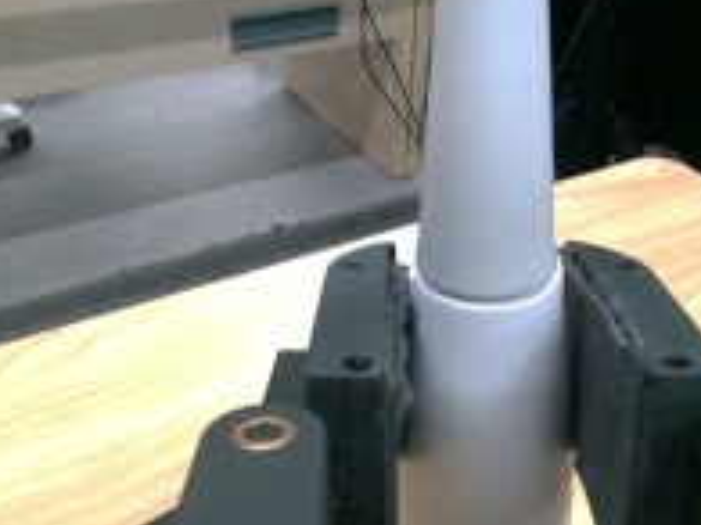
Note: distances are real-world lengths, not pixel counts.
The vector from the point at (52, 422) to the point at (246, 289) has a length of 0.118 m.
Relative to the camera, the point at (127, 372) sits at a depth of 0.363 m.
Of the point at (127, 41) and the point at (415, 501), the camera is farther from the point at (127, 41).
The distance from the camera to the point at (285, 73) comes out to 1.967 m.
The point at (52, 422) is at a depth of 0.337 m.
